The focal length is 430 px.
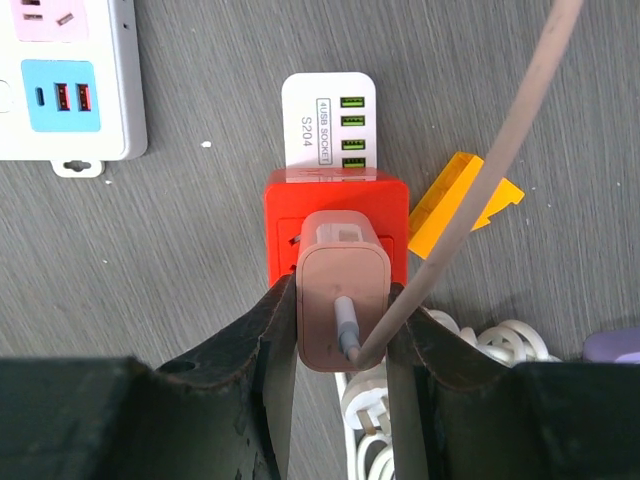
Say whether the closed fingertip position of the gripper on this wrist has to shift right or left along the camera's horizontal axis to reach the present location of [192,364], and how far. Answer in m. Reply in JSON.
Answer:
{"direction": "left", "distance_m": 0.031}

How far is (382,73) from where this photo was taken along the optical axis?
248mm

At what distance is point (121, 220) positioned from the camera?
0.269 metres

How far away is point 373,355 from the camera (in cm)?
11.3

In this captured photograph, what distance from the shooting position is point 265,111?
0.254 metres

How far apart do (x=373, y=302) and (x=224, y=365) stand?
0.061 metres

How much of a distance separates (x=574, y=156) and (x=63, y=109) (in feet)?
0.957

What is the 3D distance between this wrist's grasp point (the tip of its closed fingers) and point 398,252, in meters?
0.042

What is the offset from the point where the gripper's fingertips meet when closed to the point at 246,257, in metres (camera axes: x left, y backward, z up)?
(0.054, -0.127, 0.006)

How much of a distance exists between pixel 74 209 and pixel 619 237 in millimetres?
348

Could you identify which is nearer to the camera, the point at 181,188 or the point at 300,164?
the point at 300,164

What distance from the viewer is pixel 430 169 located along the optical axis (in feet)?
0.862

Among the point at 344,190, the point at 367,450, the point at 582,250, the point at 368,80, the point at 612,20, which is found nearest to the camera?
the point at 344,190

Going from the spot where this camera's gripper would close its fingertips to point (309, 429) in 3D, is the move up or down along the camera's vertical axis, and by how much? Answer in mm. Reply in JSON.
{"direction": "down", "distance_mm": 119}

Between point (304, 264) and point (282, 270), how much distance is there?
5.5cm

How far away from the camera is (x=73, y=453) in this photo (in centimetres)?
3.4

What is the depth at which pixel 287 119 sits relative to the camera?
8.88 inches

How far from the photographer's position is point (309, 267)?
0.412ft

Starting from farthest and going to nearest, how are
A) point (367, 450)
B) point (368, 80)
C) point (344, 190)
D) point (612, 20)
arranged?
point (367, 450)
point (612, 20)
point (368, 80)
point (344, 190)

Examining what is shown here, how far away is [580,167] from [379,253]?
20.9 cm

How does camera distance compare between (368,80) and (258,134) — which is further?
(258,134)

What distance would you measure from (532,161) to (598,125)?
0.047m

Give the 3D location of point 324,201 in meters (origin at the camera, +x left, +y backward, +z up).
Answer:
(-0.002, -0.174, 0.015)

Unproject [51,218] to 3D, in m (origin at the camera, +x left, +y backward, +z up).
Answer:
(0.159, -0.268, 0.013)

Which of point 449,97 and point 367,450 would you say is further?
point 367,450

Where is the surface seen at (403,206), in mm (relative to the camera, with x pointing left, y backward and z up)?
(-35, -177, 14)

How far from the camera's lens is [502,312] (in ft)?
0.946
